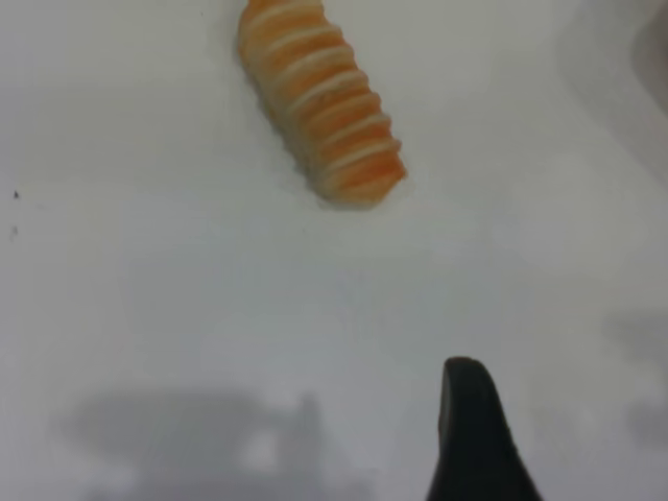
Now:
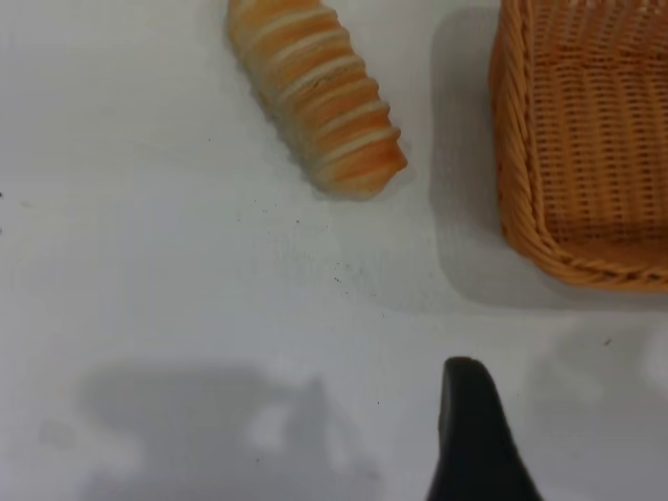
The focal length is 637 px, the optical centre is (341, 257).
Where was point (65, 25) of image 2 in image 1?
[82, 39]
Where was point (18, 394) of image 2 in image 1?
[31, 390]
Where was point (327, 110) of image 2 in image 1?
[331, 122]
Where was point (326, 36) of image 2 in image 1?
[331, 52]
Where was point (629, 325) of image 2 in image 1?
[622, 333]
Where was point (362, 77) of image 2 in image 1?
[365, 92]
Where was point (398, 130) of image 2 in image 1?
[399, 143]
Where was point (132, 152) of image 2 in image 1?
[144, 161]
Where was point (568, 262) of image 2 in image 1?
moved
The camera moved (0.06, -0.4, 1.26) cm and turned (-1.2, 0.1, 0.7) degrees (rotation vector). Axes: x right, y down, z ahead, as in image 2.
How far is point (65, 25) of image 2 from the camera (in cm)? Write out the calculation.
Match in image 1: (82, 39)
Lens distortion: small
With the camera's turn undone = (82, 39) rotated by (1.2, -0.1, -0.7) degrees = (76, 27)
Disparity in x = 76 - 65 = 11 px
Pixels from centre = 76 - 341 = -265 px
Depth = (focal length * move right - pixels from centre * move ahead) / disparity = (637 * 0.06 - (-265) * 1.26) / 11 = (38.22 - (-333.9)) / 11 = 372.12 / 11 = 33.8 cm
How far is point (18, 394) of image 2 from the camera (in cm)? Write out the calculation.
Match in image 1: (31, 390)
Lens distortion: small
With the camera's turn undone = (31, 390) rotated by (1.2, -0.1, -0.7) degrees = (32, 380)
Disparity in x = 32 - 18 = 14 px
Pixels from centre = 32 - 341 = -309 px
Depth = (focal length * move right - pixels from centre * move ahead) / disparity = (637 * 0.06 - (-309) * 1.26) / 14 = (38.22 - (-389.34)) / 14 = 427.56 / 14 = 30.5 cm
